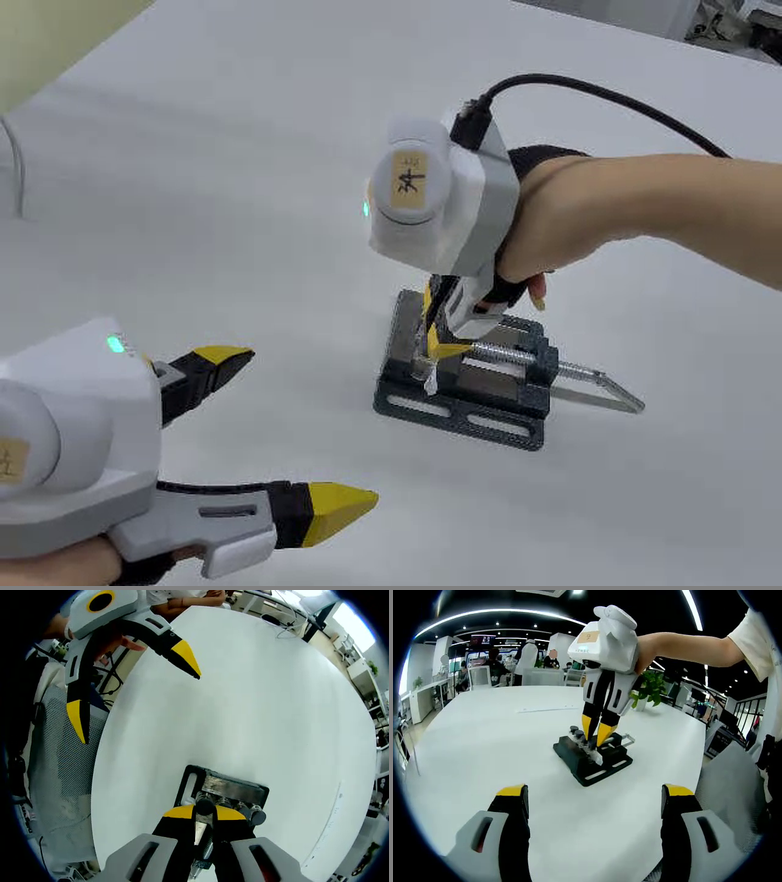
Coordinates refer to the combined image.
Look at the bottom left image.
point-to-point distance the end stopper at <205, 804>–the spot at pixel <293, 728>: 20.3cm.
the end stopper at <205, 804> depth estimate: 11.1cm.
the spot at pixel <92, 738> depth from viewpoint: 20.0cm.
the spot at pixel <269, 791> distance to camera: 17.1cm.
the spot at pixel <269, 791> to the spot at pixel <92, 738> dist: 34.5cm.
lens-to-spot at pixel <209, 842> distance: 13.8cm.
